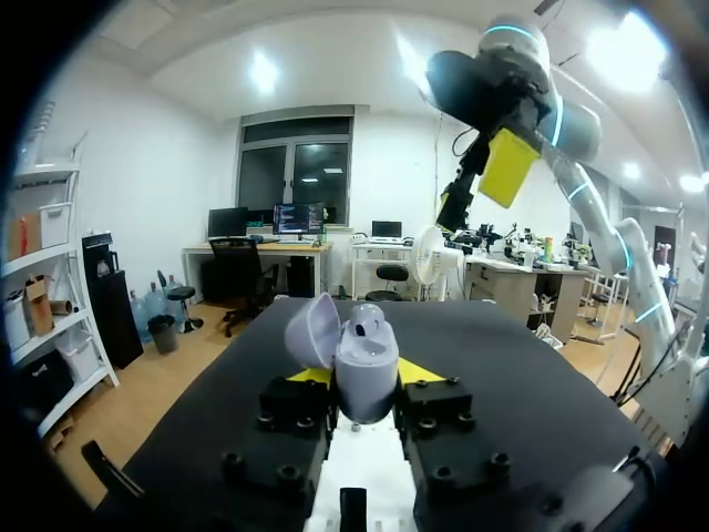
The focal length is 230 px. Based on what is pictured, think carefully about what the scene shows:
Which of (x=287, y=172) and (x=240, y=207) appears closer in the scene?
(x=240, y=207)

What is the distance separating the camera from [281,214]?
244.0 centimetres

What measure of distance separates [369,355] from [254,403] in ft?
0.872

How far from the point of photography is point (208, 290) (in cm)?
247.9

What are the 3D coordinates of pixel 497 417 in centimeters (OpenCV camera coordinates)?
(17.6, 19.3, 22.6)

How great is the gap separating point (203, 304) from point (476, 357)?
2.992 m

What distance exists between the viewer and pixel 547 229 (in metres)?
2.494

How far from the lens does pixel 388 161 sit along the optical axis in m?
2.648

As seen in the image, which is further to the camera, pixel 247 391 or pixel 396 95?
pixel 396 95

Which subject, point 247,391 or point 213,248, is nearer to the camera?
point 247,391

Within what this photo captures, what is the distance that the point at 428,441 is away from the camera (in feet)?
0.189

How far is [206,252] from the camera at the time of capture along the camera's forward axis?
2.024 m

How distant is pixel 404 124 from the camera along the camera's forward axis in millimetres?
2523

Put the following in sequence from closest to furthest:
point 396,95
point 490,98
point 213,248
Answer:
point 490,98 → point 213,248 → point 396,95

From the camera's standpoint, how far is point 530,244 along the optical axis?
2.021 m

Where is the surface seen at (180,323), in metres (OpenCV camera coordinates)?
(-1.789, 0.502, 1.690)

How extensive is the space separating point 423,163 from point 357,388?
298.4 centimetres

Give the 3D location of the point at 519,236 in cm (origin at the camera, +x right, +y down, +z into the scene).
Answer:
(164.4, -36.8, 208.4)

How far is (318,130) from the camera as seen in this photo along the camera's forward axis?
2683 millimetres

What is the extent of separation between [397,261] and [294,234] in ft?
3.828

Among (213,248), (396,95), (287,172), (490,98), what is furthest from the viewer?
(287,172)

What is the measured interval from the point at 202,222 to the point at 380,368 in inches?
123.87

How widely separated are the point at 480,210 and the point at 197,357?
3.315 m
